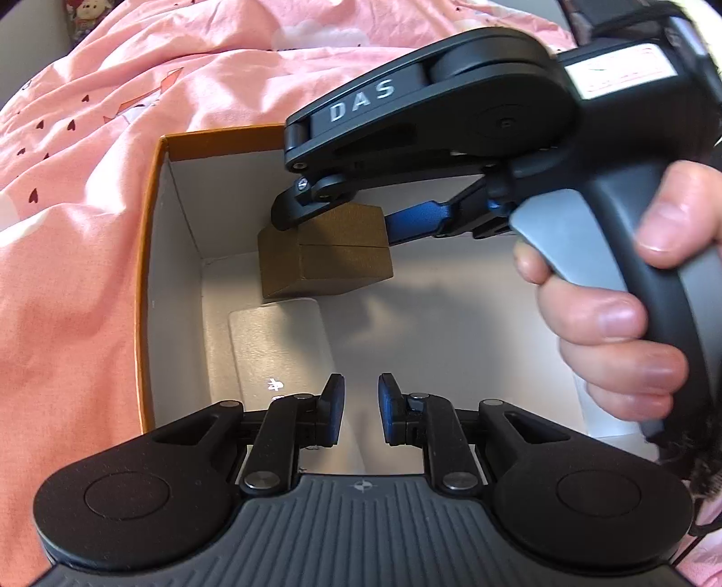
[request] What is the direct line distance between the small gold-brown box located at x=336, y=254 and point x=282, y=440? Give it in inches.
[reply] 4.4 inches
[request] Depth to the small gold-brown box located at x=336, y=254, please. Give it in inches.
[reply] 6.7 inches
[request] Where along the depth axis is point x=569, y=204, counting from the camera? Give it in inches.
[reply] 4.0 inches
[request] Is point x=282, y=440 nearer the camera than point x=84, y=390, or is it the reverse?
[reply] point x=282, y=440
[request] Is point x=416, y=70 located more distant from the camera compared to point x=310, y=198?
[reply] no
